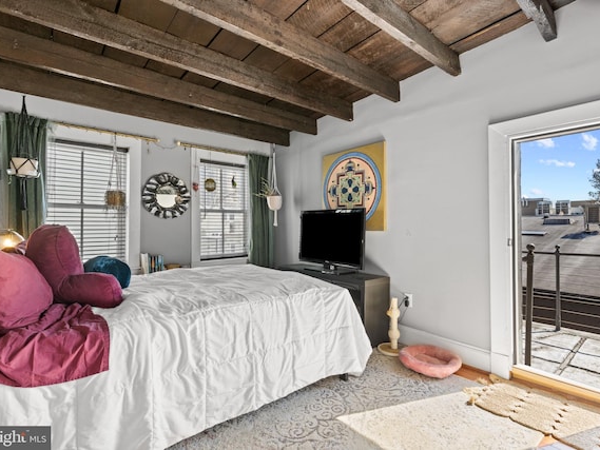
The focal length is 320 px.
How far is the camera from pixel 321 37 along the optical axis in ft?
7.76

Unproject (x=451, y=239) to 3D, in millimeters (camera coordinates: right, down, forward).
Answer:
(1302, 126, 2649)

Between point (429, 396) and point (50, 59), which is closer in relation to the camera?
point (429, 396)

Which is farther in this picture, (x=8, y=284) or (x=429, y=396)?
(x=429, y=396)

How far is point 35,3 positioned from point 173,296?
6.02 ft

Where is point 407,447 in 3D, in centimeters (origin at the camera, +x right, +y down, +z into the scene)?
(55, 114, 160)

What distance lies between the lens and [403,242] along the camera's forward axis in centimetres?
305

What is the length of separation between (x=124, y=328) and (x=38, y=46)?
229 centimetres

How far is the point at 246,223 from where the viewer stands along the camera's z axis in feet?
15.0

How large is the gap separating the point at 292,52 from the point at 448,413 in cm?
257

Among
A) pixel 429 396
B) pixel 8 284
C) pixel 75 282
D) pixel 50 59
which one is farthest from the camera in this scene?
pixel 50 59

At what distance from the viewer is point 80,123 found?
337 cm

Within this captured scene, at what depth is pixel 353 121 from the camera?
11.8 ft

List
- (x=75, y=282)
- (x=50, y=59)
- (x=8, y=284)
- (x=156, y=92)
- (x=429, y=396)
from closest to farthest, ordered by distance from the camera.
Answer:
1. (x=8, y=284)
2. (x=75, y=282)
3. (x=429, y=396)
4. (x=50, y=59)
5. (x=156, y=92)

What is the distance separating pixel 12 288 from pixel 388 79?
10.0ft

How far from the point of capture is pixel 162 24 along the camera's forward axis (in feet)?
7.28

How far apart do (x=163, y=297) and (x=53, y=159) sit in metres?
2.45

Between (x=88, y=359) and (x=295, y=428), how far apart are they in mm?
1116

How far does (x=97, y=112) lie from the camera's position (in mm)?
3446

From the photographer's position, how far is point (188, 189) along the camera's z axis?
404 centimetres

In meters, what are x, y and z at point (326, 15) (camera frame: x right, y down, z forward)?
(0.18, -1.41, 2.12)

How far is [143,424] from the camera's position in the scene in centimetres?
147
